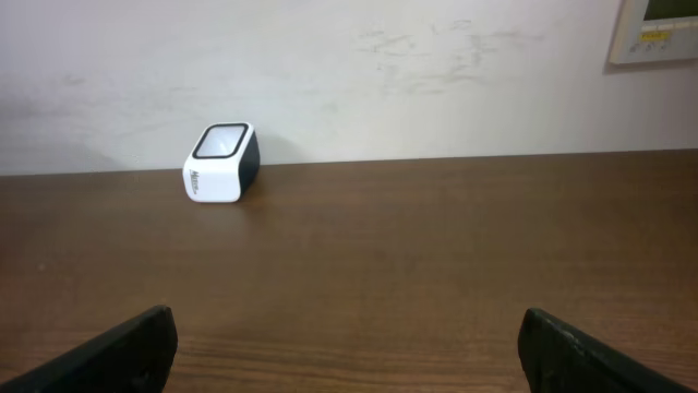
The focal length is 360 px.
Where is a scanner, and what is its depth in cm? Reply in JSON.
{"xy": [221, 164], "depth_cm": 51.7}
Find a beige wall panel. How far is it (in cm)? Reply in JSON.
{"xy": [657, 26], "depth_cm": 47.7}
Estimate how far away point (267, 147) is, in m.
0.64
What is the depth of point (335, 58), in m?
0.56
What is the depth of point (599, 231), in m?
0.40
